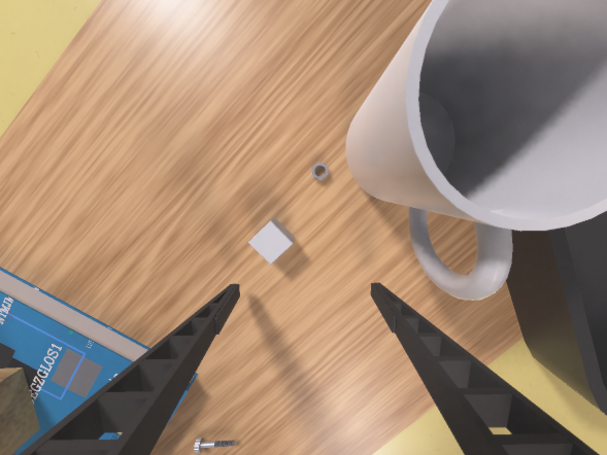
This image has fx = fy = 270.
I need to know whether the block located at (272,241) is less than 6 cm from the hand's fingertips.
Yes.
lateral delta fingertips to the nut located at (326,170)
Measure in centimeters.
Right by 1.3 cm.
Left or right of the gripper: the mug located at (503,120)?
Right.
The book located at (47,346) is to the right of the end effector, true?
No.
